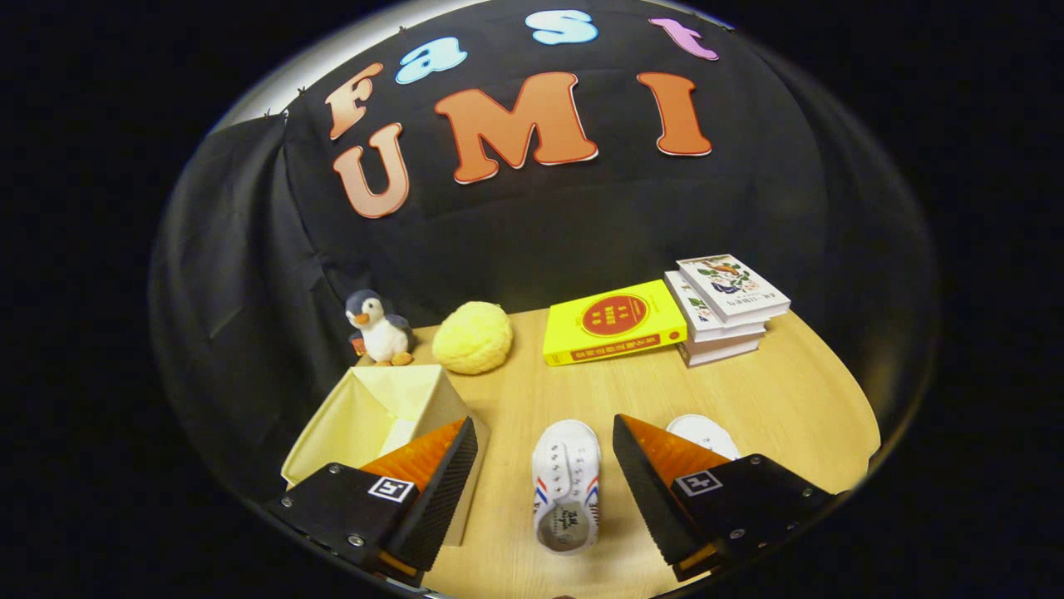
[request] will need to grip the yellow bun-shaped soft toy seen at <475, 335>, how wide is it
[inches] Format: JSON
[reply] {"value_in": 5.3}
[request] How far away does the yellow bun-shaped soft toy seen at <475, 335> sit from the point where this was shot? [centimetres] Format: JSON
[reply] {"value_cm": 46.5}
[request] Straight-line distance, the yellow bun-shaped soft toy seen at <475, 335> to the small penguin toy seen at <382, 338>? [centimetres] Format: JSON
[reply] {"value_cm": 22.5}
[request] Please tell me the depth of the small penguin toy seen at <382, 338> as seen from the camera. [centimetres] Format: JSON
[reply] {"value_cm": 50.8}
